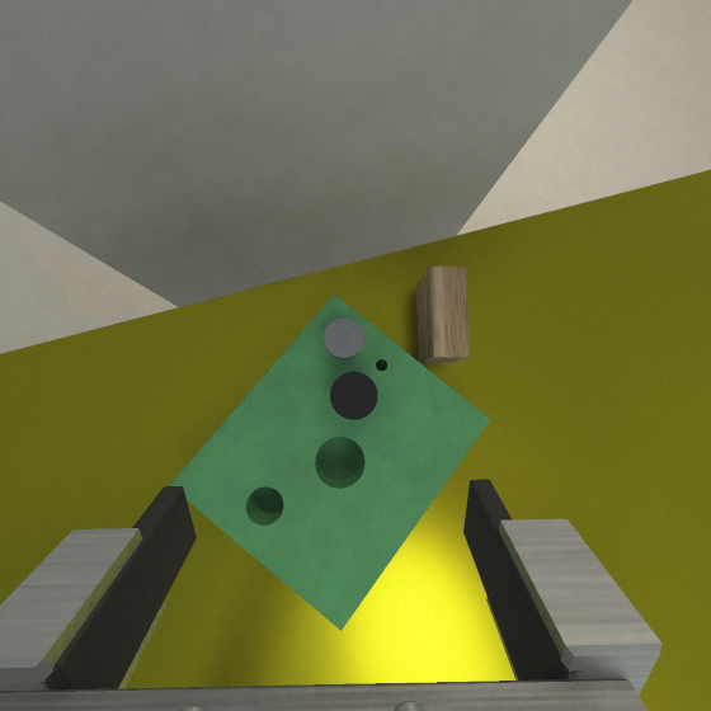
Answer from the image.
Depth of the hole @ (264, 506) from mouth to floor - 2.9 cm
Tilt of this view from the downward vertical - 9 degrees
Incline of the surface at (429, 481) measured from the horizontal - 0 degrees
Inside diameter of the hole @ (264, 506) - 3.0 cm
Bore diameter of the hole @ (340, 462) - 4.2 cm
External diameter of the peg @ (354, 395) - 3.9 cm
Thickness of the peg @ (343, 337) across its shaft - 3.5 cm
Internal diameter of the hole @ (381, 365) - 1.1 cm
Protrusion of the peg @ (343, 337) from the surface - 1.0 cm
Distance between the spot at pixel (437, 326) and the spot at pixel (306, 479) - 17.1 cm
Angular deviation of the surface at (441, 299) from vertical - 90 degrees
